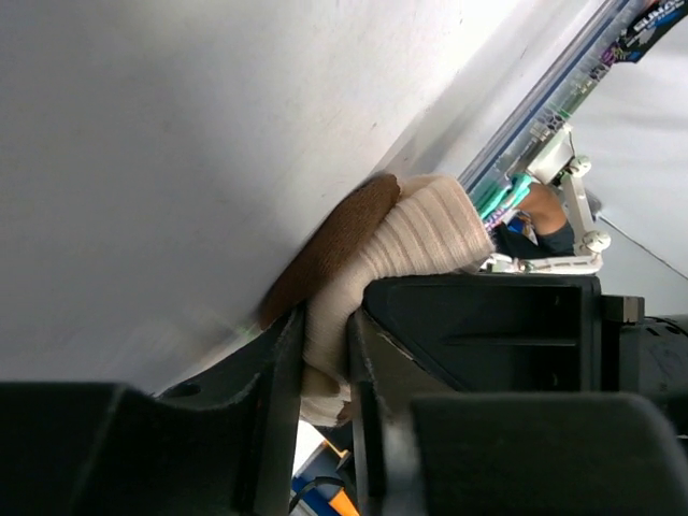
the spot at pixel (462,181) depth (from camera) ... 0.341 metres
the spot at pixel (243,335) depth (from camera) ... 0.141 metres
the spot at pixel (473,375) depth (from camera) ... 0.154 metres
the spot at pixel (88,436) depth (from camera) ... 0.031 metres
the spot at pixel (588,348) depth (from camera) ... 0.150 metres
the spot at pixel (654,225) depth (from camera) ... 1.794 metres
